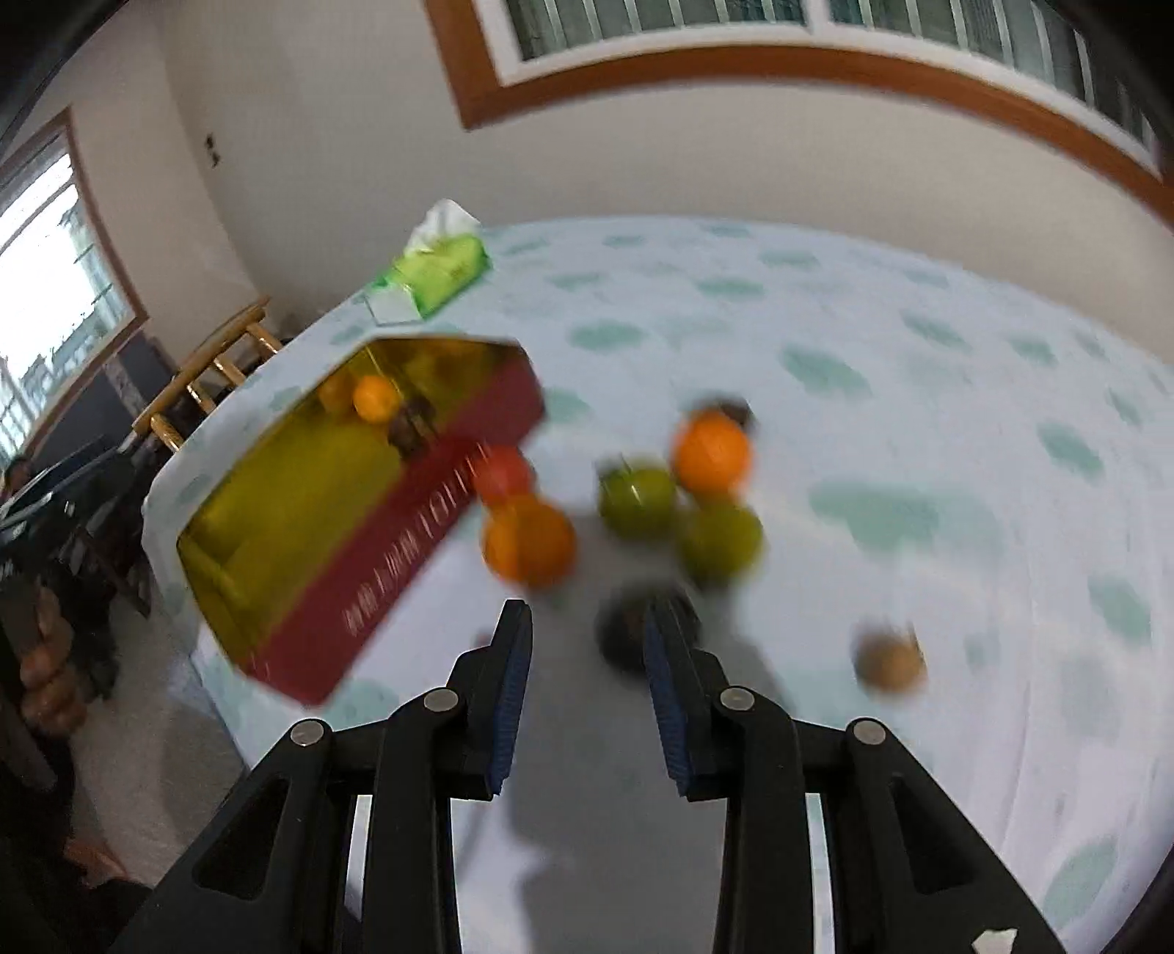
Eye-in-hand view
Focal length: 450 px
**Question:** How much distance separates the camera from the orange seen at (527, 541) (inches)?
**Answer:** Close to 7.3 inches.

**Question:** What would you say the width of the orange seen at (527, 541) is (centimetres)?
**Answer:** Around 4.1 centimetres, I'd say.

